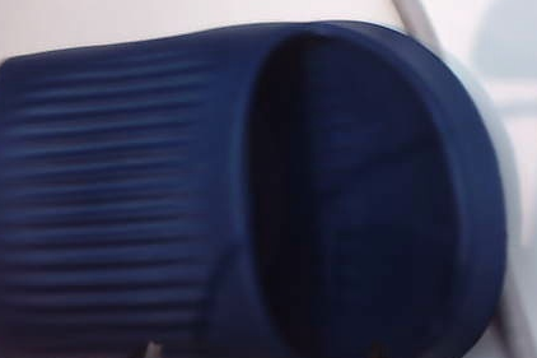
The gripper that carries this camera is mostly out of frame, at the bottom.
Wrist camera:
**Question:** Measured only along the gripper's pointing direction, how far away from the fingertips is the blue slipper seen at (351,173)? (in cm) Format: JSON
**Answer:** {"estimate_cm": 7.7}

**Question:** I need to line up with the blue slipper. How far sideways? (in cm) Format: JSON Use signs: + is right.
**Answer:** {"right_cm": 1.7}

